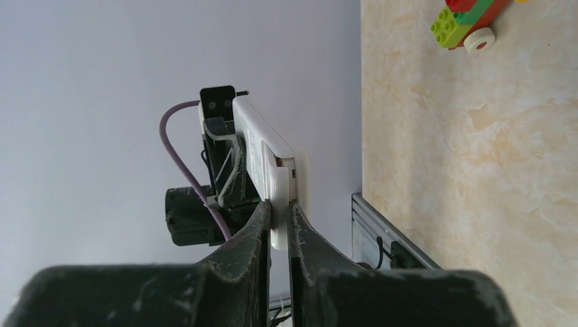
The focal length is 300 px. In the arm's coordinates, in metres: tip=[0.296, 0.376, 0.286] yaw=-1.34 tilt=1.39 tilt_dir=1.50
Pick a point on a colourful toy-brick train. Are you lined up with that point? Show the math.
Colourful toy-brick train: at (460, 26)
Where the gripper would land if it went straight down: right of the image
Offset right in the image ≈ -0.178 m
Offset up in the image ≈ 0.056 m
Image right, in the arm's axes = (cos(yaw), sin(yaw)) = (cos(-1.34), sin(-1.34)) = (0.229, -0.973)
Image up, in the arm's axes = (-sin(yaw), cos(yaw)) = (0.973, 0.229)
Move = offset right × image right + offset up × image up = -0.178 × (0.229, -0.973) + 0.056 × (0.973, 0.229) = (0.014, 0.186) m
New position = tip + move = (0.296, 0.376) + (0.014, 0.186) = (0.310, 0.562) m
Length of the move = √(0.014² + 0.186²) = 0.187 m
Lined up (within 0.02 m)? 0.187 ≥ 0.02, so no
